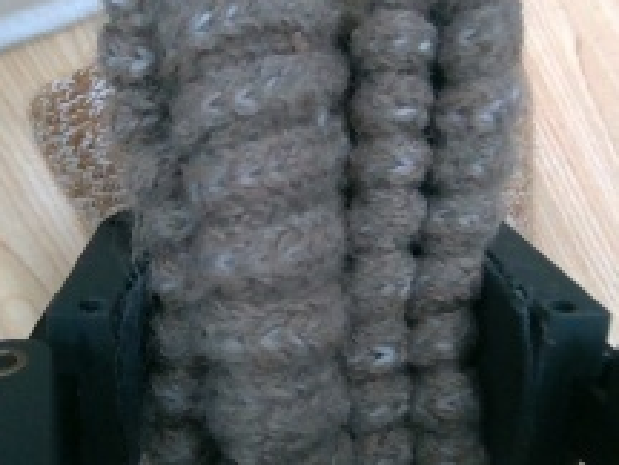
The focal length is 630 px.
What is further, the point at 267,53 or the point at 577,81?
the point at 577,81

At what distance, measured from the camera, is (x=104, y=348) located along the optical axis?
0.226 ft

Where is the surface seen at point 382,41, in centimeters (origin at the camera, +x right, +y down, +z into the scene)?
(0.9, -2.4, 7.8)

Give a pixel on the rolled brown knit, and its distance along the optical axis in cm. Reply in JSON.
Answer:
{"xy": [313, 225], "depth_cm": 7.5}

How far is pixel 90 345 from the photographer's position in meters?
0.069

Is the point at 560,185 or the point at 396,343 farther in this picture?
the point at 560,185

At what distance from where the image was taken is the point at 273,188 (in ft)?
0.237

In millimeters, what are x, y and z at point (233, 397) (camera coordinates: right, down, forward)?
(-9, 19, 74)

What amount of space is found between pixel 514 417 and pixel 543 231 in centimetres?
16.9

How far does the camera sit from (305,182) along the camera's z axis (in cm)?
7.4

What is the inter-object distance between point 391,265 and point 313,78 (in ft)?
0.083

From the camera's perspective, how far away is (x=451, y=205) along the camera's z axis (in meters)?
0.083

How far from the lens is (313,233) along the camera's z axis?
0.247ft

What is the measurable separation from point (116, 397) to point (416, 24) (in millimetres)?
58

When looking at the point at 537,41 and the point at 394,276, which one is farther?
the point at 537,41

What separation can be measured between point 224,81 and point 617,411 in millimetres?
56

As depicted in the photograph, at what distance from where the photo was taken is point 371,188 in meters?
0.080

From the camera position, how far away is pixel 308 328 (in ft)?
0.244
